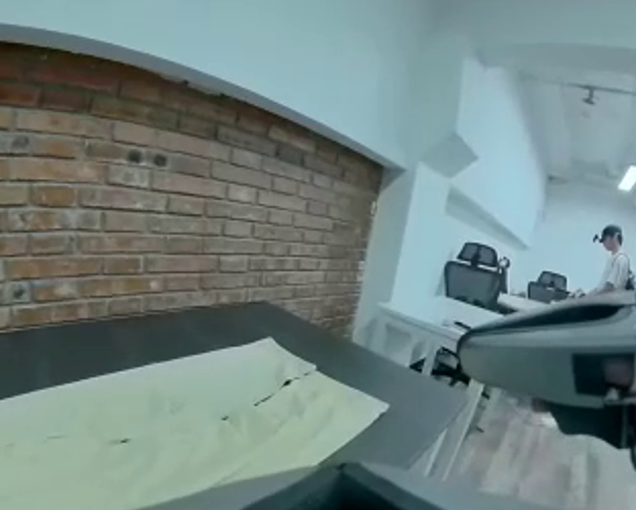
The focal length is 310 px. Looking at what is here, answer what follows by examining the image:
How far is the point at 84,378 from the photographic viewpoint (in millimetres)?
474

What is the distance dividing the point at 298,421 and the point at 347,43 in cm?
121.8

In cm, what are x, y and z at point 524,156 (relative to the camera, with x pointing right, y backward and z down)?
(246.5, -330.5, -129.6)

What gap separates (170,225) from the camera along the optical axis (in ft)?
2.867

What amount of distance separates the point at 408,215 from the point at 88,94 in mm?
1297

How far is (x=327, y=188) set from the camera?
131.0cm

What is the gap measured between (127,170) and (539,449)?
2.460m

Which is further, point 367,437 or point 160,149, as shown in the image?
point 160,149

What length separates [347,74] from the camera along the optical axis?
108.4cm

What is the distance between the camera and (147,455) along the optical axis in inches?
12.88

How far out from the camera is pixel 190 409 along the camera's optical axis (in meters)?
0.450

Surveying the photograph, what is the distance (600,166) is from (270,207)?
577.1 cm

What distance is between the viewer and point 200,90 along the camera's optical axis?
33.93 inches

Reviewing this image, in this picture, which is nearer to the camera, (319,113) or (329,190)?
(319,113)

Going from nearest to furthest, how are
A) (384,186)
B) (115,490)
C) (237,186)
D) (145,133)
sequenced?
(115,490)
(145,133)
(237,186)
(384,186)

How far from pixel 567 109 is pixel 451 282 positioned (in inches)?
112.90

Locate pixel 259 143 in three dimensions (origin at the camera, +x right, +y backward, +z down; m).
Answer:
(-0.196, -1.043, -0.379)

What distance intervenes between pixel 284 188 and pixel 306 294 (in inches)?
18.14

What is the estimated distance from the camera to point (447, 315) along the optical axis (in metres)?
1.413

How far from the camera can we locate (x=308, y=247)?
50.96 inches

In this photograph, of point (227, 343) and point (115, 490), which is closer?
point (115, 490)

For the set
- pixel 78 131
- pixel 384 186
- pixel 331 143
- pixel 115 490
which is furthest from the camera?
pixel 384 186

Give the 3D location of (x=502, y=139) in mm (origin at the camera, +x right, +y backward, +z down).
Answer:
(1691, -2603, -1141)
